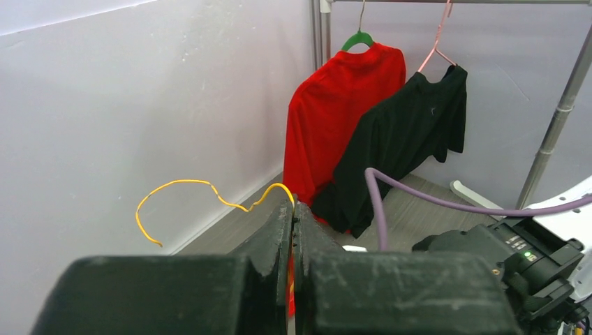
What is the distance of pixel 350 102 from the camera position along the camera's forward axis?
0.75 metres

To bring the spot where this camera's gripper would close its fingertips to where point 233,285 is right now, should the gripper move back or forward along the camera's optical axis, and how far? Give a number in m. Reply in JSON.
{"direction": "back", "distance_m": 0.115}

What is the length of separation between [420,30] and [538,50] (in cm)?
25.2

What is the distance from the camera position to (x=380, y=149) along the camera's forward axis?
0.58 meters

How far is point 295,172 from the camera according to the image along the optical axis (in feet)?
2.36

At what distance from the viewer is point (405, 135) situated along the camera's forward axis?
0.65 meters

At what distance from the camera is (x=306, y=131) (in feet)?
2.22

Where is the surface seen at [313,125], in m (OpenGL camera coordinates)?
(0.039, 0.100, -0.687)

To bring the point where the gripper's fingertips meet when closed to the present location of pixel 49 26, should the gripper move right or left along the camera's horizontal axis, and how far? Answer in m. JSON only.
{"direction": "left", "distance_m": 0.397}

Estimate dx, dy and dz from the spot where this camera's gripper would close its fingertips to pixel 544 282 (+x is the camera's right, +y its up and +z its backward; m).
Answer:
(0.227, -0.084, -0.120)

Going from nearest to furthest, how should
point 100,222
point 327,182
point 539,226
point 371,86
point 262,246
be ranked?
point 262,246 → point 539,226 → point 100,222 → point 371,86 → point 327,182

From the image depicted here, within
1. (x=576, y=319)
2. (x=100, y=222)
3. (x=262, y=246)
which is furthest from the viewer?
(x=100, y=222)

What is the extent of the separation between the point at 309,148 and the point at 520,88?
49.8 centimetres

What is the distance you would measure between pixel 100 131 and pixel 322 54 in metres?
0.67

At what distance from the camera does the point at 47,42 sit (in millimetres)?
490

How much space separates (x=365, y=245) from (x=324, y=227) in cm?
12.3

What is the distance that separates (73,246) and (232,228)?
0.38 meters

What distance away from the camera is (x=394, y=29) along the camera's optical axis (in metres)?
0.79

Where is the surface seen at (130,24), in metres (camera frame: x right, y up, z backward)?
(-0.314, 0.276, -0.570)

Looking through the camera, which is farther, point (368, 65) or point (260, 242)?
point (368, 65)

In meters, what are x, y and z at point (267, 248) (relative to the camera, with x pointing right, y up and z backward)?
(-0.008, -0.022, -0.084)

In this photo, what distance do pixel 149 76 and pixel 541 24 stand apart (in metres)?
0.80

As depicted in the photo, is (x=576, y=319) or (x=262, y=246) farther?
(x=576, y=319)

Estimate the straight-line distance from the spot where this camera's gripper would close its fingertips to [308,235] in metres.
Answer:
0.05

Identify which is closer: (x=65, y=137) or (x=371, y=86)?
(x=65, y=137)

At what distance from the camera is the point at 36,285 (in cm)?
60.6

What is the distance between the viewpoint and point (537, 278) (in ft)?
0.89
